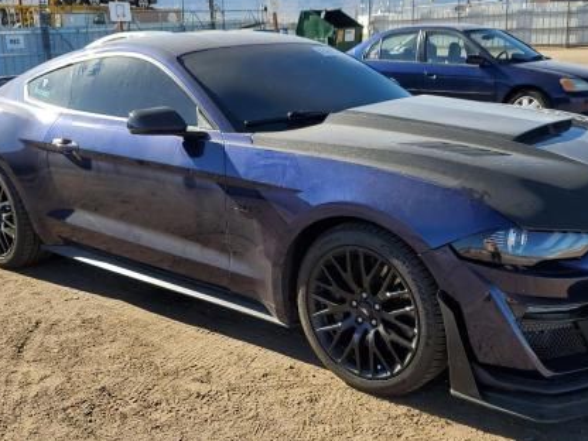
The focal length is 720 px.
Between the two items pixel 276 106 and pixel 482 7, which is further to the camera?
pixel 482 7

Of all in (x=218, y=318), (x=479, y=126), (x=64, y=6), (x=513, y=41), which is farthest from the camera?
(x=64, y=6)

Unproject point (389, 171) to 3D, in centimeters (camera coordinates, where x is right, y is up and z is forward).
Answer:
(40, 20, 297)

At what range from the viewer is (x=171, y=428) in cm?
307

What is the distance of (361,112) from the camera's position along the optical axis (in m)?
3.76

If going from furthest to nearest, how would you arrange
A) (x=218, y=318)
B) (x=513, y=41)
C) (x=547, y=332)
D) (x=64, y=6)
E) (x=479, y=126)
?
1. (x=64, y=6)
2. (x=513, y=41)
3. (x=218, y=318)
4. (x=479, y=126)
5. (x=547, y=332)

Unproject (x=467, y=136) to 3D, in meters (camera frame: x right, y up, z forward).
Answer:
(0.81, 0.40, 3.32)

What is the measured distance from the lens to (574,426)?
2911mm

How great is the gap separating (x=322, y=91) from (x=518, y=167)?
4.78ft

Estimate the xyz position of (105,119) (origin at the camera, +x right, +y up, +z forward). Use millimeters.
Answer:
(-1083, 582, 4174)

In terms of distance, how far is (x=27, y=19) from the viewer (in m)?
31.5

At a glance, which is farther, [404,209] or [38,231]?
[38,231]

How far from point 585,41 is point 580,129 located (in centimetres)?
3386

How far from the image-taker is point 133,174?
3.92 m

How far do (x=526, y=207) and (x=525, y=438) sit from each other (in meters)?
0.95

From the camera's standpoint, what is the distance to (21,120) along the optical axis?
467cm

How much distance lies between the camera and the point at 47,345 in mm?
3912

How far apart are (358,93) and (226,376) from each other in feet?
5.82

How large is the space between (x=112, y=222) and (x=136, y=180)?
366mm

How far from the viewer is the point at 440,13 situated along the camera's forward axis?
39091mm

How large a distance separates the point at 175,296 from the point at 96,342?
68 cm

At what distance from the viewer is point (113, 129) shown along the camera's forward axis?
4.08 meters

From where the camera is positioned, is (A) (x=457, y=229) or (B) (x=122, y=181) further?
(B) (x=122, y=181)
